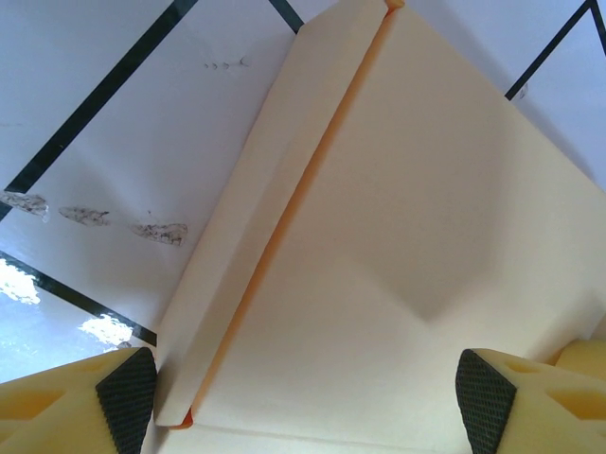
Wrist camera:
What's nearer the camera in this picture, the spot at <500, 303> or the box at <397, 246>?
the box at <397, 246>

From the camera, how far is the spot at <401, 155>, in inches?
3.5 in

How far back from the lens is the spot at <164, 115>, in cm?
10.0 cm

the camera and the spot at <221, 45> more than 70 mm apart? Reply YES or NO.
YES

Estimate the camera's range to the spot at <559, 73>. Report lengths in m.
0.151 m

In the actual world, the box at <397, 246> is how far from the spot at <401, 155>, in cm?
2.3 cm

